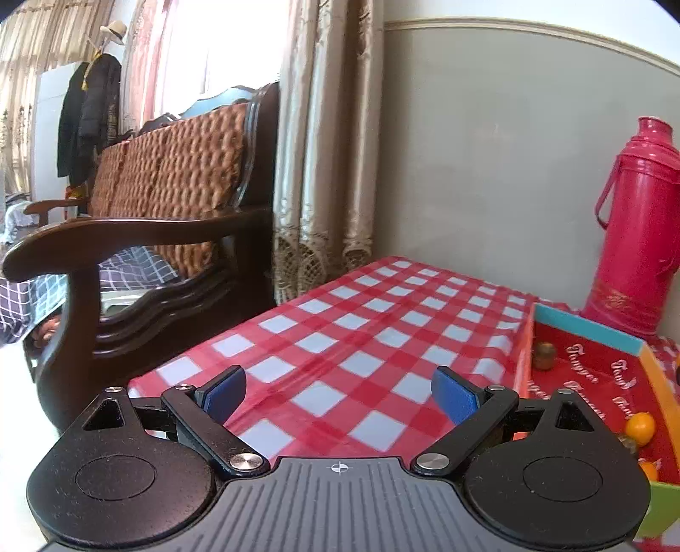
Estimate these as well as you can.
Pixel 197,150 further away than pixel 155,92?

no

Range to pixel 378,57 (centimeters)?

50.0 centimeters

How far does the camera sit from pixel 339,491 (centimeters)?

5.3 centimeters

